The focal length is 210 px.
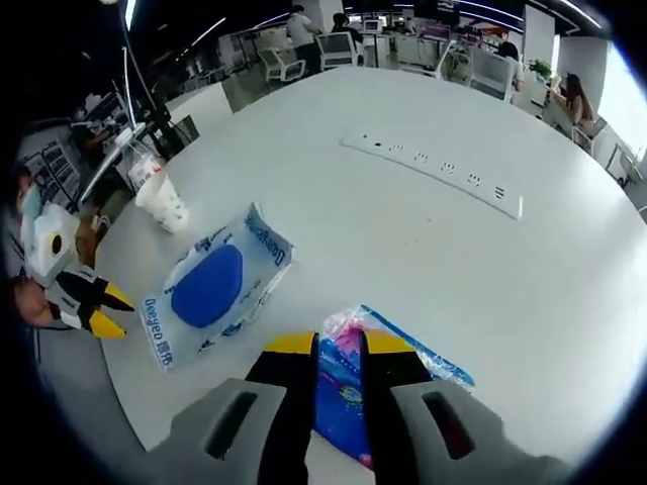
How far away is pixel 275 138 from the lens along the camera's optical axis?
37.1 centimetres

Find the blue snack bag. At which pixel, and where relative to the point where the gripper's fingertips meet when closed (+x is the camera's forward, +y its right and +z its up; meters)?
[349,404], offset (-0.008, 0.000, -0.067)

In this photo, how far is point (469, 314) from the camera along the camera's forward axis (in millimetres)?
154

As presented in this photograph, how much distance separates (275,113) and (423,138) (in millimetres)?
363

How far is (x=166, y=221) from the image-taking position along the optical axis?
240 mm

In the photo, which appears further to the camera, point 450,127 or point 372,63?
point 372,63

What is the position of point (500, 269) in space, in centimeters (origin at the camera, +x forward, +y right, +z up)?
(17.0, 17.4, -3.4)

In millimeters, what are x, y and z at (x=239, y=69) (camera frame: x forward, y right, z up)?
(3310, -2097, 3716)

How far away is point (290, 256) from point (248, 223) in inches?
3.30

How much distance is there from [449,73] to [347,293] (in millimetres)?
4199

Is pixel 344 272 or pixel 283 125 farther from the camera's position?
pixel 283 125

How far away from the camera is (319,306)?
183mm

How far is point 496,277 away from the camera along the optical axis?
167mm

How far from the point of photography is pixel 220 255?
0.216 meters

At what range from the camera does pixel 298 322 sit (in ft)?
0.578

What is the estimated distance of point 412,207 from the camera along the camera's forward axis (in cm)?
23.1

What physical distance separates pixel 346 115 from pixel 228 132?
29.7cm

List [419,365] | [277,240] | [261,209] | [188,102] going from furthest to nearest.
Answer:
1. [188,102]
2. [261,209]
3. [277,240]
4. [419,365]
